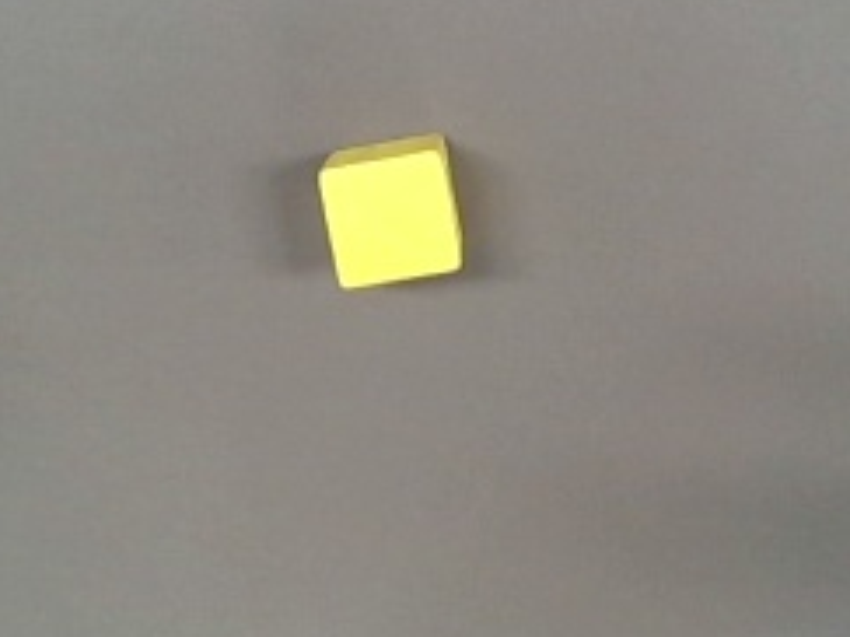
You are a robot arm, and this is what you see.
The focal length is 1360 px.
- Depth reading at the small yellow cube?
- I'd estimate 52.9 centimetres.
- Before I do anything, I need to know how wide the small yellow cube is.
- About 5.1 centimetres.
